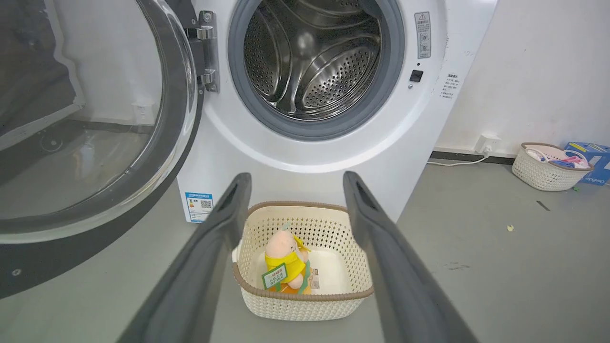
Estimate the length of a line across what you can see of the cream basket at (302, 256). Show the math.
Physical span ≈ 25.6 cm
Opposite edges: (302, 202), (302, 320)
Apparent span = 320 - 202 = 118 px
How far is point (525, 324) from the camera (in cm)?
53.7
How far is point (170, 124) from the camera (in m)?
0.329
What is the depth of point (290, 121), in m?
0.539
